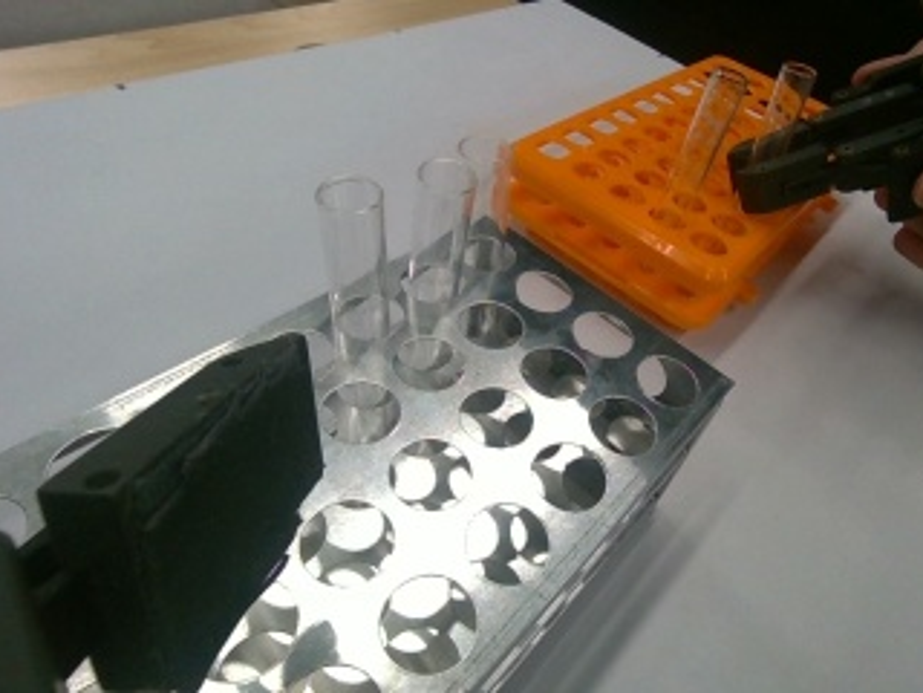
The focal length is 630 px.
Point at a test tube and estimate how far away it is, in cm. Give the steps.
Position in the image: (350, 194)
Endpoints: (347, 176), (357, 361)
Span in pixels = sqrt((357 - 347)^2 + (361 - 176)^2) = 185 px
Actual span: about 4.6 cm
Distance from the camera = focal length * actual span / span in pixels = 630 * 4.6 / 185 = 15.7 cm
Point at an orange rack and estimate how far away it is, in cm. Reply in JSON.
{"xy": [676, 258], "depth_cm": 26.8}
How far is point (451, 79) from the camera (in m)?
0.43
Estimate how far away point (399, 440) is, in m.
0.15
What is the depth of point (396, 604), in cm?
12.1
